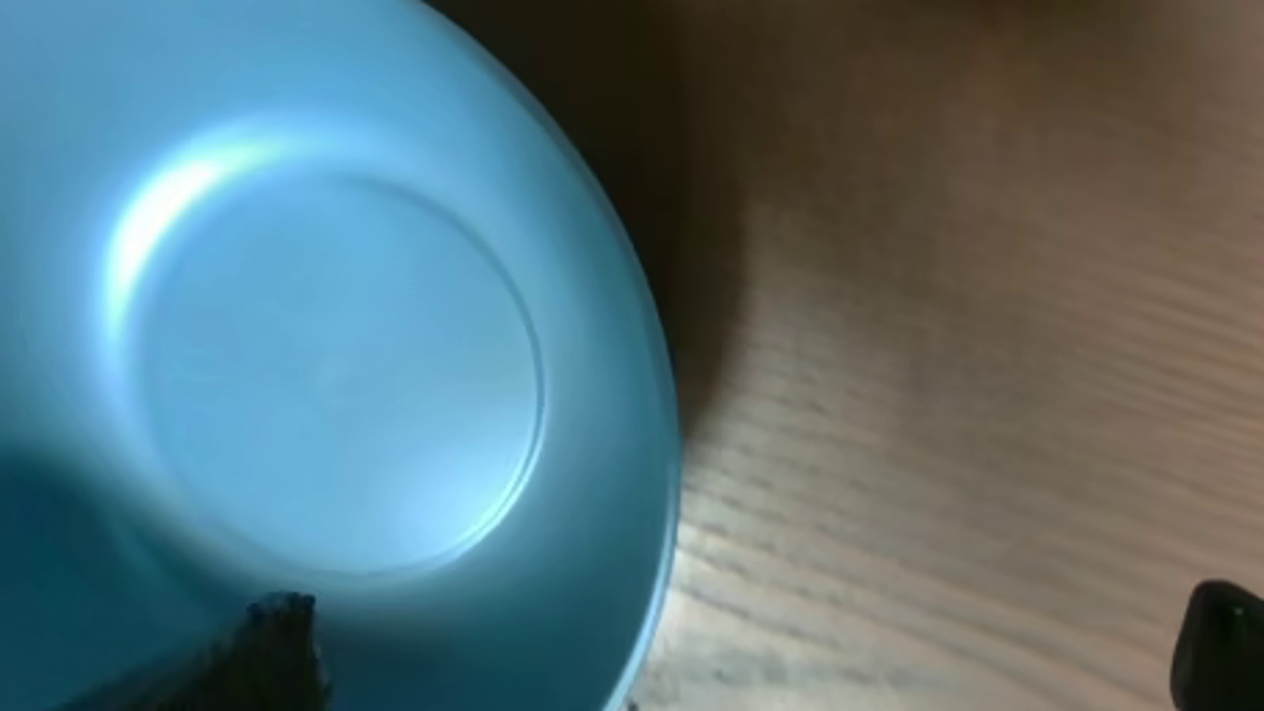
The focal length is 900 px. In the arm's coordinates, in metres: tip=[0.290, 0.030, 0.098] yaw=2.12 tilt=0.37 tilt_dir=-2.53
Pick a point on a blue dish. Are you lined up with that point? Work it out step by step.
Blue dish: at (253, 347)
Going straight down, the gripper lands at: (736, 421)
Offset right in the picture ~ -0.111 m
Offset up in the picture ~ 0.016 m
Picture right, in the arm's axes = (cos(yaw), sin(yaw)) = (cos(2.12), sin(2.12)) = (-0.522, 0.853)
Picture up, in the arm's axes = (-sin(yaw), cos(yaw)) = (-0.853, -0.522)
Move = offset right * picture right + offset up * picture up = -0.111 * (-0.522, 0.853) + 0.016 * (-0.853, -0.522) = (0.044, -0.103) m
Goal = tip + move = (0.290, 0.030) + (0.044, -0.103) = (0.334, -0.073) m
Length of the move = sqrt(0.044**2 + (-0.103)**2) = 0.112 m
Lined up (within 0.02 m)? 0.112 >= 0.02, so no
